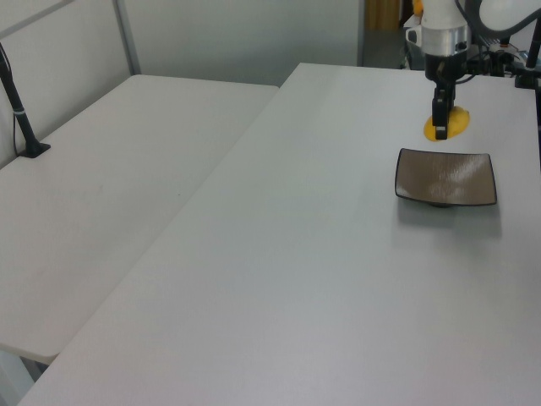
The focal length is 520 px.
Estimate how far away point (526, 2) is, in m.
0.770
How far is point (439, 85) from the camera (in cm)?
97.8
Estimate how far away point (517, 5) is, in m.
0.773
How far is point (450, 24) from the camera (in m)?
0.901
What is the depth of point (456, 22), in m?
0.899
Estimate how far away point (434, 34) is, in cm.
92.0
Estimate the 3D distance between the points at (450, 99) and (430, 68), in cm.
7.6
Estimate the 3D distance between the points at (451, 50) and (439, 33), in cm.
3.9
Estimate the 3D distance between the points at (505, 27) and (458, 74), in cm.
16.9
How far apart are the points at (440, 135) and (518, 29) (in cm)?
27.2
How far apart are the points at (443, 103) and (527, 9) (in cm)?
22.5
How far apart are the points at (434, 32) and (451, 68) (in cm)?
7.9
